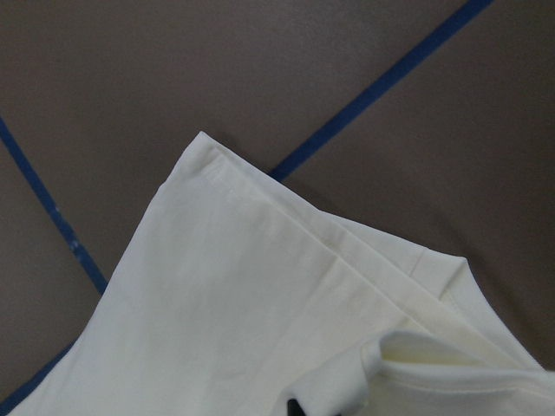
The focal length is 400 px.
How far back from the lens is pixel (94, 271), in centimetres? 29.3
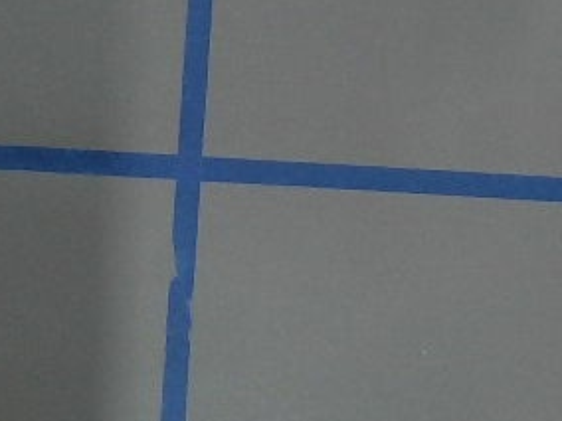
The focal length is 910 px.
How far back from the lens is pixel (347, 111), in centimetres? 36.9
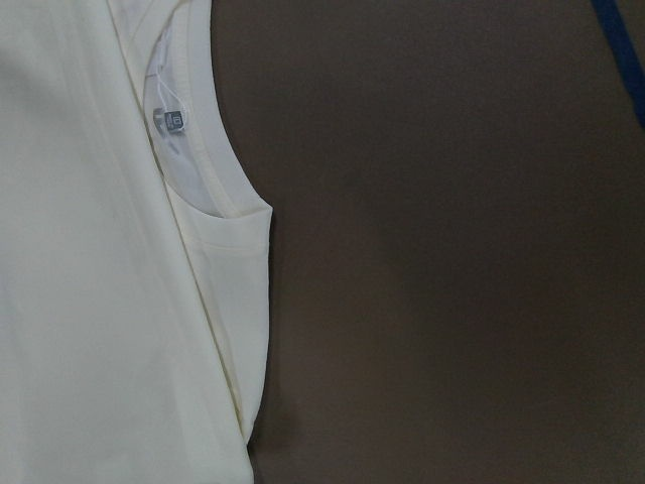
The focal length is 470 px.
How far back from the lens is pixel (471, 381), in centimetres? 26.2
